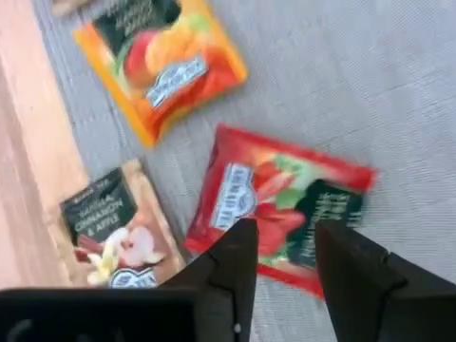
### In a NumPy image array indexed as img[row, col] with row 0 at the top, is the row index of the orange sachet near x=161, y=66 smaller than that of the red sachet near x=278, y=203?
Yes.

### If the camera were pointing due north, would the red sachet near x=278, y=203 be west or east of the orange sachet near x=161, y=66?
East.

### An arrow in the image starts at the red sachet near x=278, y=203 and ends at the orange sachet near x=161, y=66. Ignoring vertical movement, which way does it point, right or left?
Left.

